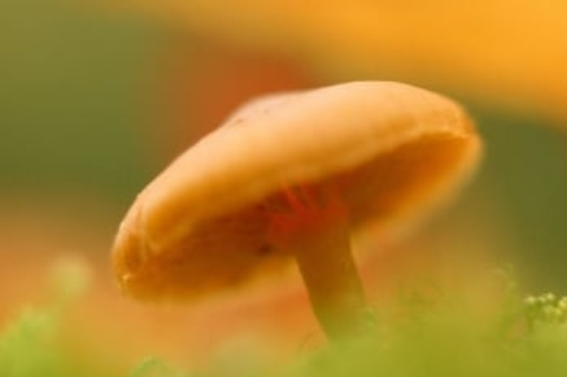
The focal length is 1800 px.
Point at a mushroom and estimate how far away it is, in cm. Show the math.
Pixel: (296, 196)
Edge pixels: (116, 268), (469, 124)
Size in the image = sqrt((469 - 116)^2 + (268 - 124)^2) = 381 px
Physical size: about 3.0 cm
Depth = focal length * physical size / size in the image = 1800 * 3.0 / 381 = 14.2 cm
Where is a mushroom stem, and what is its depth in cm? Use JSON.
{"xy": [332, 279], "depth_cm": 14.7}
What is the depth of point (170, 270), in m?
0.153
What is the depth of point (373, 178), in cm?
15.6
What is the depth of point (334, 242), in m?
0.148
